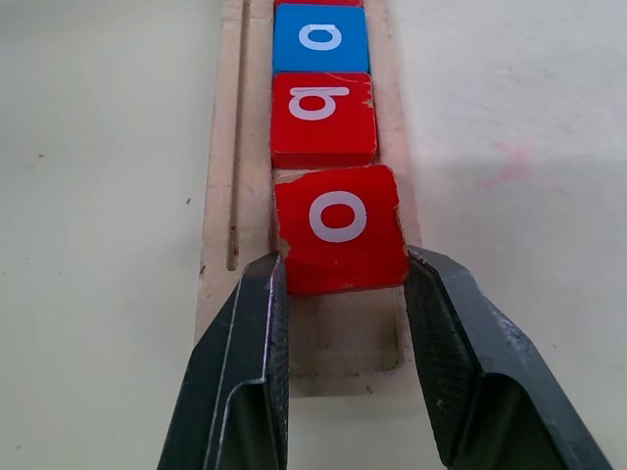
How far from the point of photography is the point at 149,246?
0.108 meters

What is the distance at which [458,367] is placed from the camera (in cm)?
6.3

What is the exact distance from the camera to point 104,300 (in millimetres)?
103

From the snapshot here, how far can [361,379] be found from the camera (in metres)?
0.094

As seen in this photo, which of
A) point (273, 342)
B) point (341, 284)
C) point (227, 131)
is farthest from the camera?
point (227, 131)

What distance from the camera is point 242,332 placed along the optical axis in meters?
0.065

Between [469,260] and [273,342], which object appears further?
[469,260]

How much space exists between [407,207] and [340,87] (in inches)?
1.70

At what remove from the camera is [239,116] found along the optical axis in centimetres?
12.2

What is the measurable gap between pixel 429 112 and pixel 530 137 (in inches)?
1.34

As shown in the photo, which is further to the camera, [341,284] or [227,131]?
[227,131]

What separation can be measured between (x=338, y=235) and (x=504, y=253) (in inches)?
1.99

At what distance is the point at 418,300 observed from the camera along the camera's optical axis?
0.278ft

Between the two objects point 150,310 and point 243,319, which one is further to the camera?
point 150,310

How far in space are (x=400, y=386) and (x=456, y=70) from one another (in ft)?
0.352

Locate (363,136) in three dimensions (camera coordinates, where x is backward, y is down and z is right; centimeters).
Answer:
(-11.4, -2.9, 1.6)

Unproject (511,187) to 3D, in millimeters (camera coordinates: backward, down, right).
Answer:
(-118, -14, 62)

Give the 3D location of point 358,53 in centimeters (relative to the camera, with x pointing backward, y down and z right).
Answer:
(-12.7, -6.0, 1.6)

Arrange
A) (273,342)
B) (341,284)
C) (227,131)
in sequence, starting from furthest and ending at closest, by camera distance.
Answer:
(227,131), (341,284), (273,342)

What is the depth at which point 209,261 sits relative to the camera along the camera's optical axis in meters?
0.106

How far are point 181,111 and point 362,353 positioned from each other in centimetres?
9.4

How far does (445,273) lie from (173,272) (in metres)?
0.070

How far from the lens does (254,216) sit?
110mm
